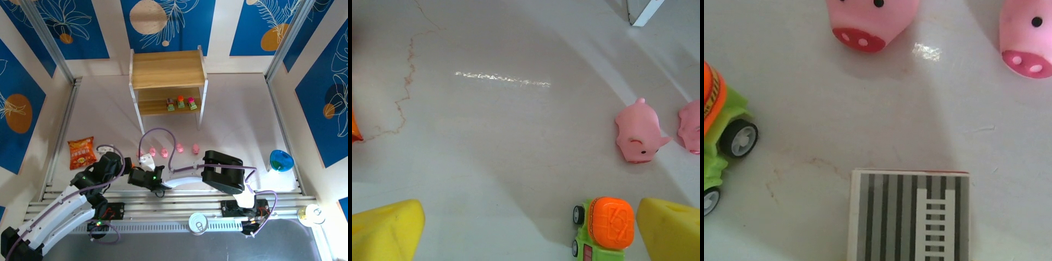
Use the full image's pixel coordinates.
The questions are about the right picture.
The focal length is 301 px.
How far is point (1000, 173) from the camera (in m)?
0.100
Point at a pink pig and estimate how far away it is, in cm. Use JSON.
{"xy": [870, 12], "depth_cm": 8.8}
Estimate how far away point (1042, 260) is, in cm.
9.6
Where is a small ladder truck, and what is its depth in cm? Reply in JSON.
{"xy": [909, 230], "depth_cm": 6.2}
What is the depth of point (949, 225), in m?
0.062
